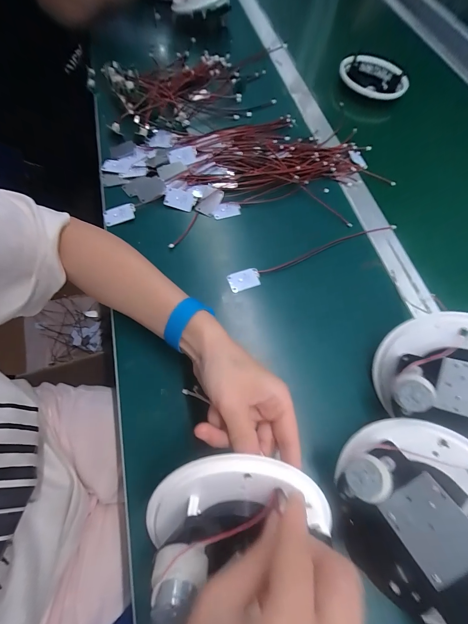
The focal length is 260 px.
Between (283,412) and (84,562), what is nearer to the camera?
(283,412)

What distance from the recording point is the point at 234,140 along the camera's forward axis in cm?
39.0

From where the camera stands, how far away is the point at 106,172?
37.0 centimetres

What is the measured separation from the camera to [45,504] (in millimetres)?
270

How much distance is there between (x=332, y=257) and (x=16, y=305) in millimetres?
354

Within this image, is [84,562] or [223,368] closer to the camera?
[223,368]

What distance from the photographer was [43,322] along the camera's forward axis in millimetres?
924

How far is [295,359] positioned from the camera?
12.02 inches

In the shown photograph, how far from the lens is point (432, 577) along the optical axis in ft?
0.548

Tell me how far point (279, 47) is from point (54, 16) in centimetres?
40.8

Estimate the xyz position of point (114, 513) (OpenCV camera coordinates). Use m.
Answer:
(-0.158, 0.268, 0.348)

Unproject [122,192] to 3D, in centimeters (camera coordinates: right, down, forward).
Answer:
(-15.2, -16.4, 35.8)

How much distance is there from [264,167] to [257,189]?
0.107 ft

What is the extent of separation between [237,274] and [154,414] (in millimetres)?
182

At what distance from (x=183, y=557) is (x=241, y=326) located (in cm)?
20.5

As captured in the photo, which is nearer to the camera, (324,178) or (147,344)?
(147,344)

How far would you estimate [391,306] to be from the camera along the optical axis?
32.0 cm

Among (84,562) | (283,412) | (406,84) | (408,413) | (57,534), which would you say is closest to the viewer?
(283,412)

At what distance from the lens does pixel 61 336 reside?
3.058ft

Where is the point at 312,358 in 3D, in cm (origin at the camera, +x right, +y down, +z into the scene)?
(9.0, 5.3, 30.3)

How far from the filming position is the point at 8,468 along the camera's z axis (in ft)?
0.720

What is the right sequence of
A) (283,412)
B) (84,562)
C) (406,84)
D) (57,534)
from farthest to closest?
(406,84)
(84,562)
(57,534)
(283,412)

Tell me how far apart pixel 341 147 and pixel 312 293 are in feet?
0.925
